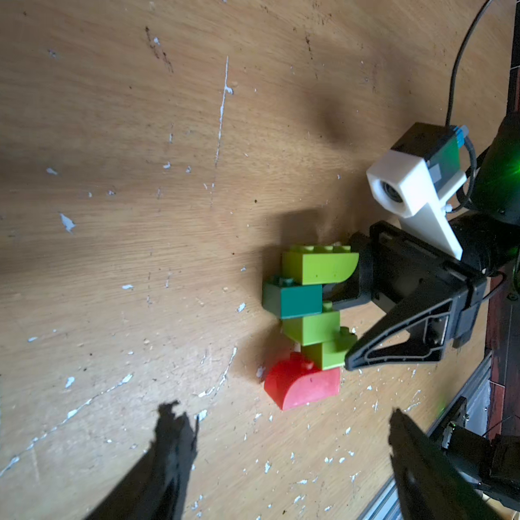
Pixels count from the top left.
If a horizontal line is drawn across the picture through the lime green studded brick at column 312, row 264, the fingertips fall below it.
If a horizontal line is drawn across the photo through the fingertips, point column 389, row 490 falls below it.
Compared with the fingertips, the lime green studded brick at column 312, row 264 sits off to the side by 0.7 inches to the right.
